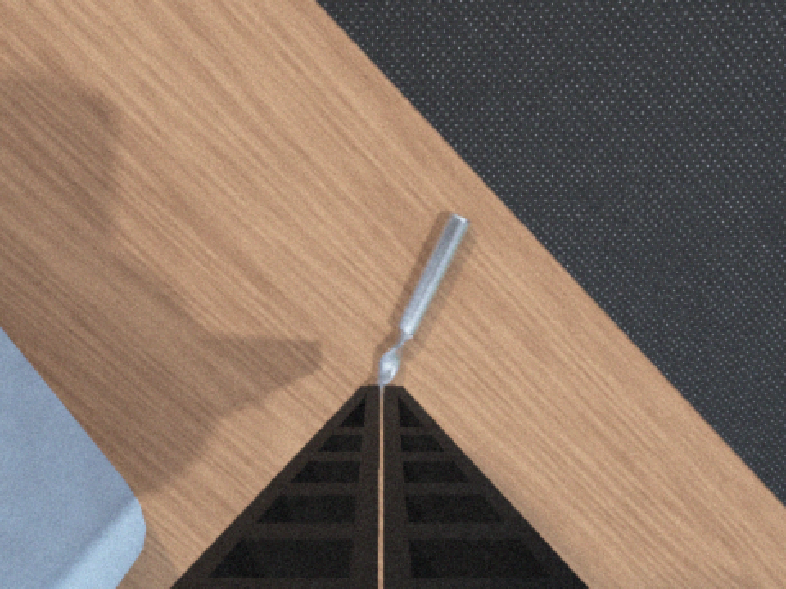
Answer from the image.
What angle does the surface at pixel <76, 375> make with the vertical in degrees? 90
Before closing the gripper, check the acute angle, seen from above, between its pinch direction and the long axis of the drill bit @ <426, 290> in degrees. 67
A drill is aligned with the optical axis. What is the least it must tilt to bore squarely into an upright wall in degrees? 71
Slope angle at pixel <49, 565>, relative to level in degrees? 90
